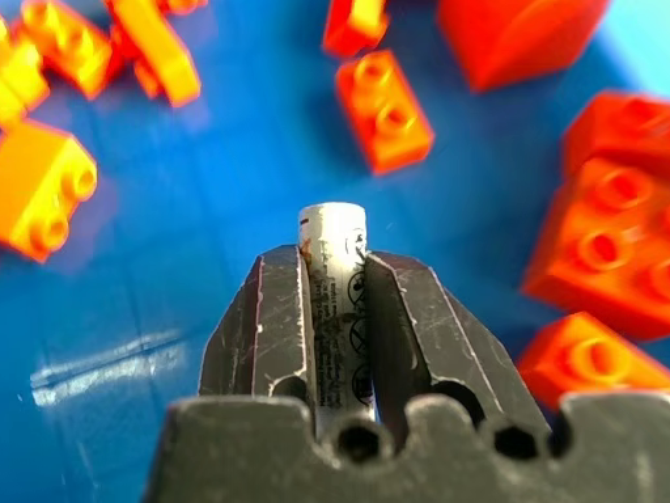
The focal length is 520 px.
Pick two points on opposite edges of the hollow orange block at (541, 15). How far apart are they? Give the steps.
True size: about 4.8 cm
Edges: (439, 15), (602, 15)
Apparent size = 602 - 439 = 163 px
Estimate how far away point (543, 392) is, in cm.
11.9
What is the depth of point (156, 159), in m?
0.161
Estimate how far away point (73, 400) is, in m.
0.137
